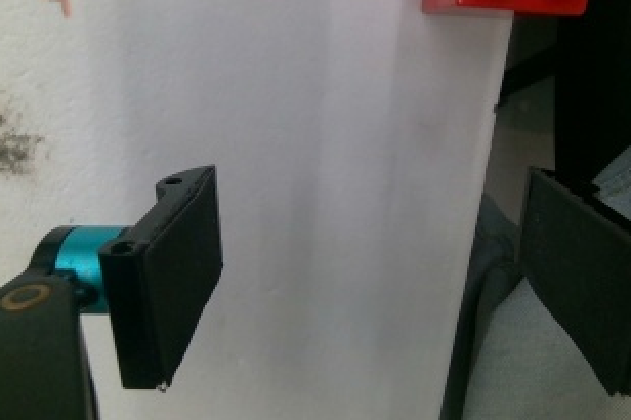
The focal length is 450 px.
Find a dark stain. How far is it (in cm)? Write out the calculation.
Location: (11, 146)
Endpoints: (13, 113), (13, 175)
Span in pixels = 175 - 113 = 62 px
Actual span ≈ 2.3 cm
Depth = focal length × actual span / span in pixels = 450 × 2.3 / 62 = 16.7 cm
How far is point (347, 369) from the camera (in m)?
0.18
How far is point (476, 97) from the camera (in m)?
0.15
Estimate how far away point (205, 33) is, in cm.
14.8
